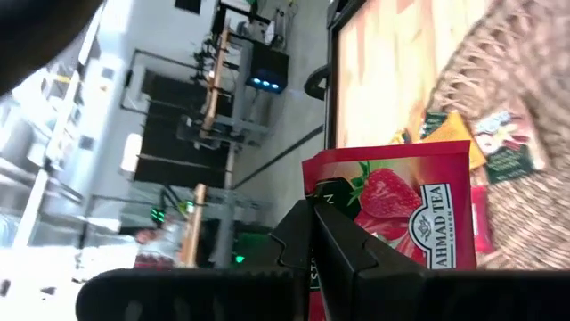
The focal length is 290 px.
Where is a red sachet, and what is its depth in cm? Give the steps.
Location: (482, 233)
Endpoints: (479, 187), (484, 252)
Apparent size = √((484 − 479)² + (252 − 187)²) = 65 px
Physical size ≈ 6.5 cm
Depth = focal length × physical size / apparent size = 290 × 6.5 / 65 = 29.0 cm
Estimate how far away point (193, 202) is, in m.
2.823
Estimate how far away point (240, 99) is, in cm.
364.9
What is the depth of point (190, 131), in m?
4.120
